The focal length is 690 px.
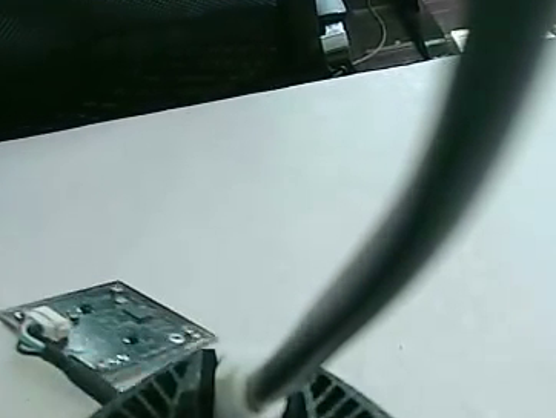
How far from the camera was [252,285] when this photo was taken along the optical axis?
1.121 ft

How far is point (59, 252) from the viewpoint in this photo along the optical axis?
38.7 cm

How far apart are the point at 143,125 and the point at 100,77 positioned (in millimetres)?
222

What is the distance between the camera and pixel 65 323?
32.7cm

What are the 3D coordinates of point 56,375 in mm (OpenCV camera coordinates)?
(-104, 78, 320)

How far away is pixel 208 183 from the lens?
41.4 centimetres

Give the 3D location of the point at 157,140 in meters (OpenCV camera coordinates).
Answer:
(-0.079, -0.045, 0.459)

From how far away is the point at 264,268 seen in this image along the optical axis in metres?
0.350

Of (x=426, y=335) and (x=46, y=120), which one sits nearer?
(x=426, y=335)

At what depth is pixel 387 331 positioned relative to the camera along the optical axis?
1.006 ft

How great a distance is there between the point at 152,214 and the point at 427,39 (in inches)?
55.48

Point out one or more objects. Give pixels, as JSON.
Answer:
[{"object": "thick black cable", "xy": [418, 188]}]

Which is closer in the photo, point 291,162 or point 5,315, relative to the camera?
point 5,315

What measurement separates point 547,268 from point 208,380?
23.8cm

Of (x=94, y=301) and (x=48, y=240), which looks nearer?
(x=94, y=301)

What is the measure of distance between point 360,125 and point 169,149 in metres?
0.122

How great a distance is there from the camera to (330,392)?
0.118 meters

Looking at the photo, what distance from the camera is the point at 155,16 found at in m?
0.642
